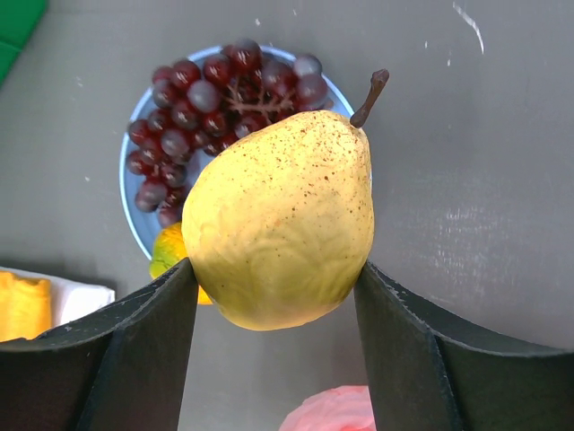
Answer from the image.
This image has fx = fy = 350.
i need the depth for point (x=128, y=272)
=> 0.329 m.
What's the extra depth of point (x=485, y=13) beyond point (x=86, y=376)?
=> 0.187 m.
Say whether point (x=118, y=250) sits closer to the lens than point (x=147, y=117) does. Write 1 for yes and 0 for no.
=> 0
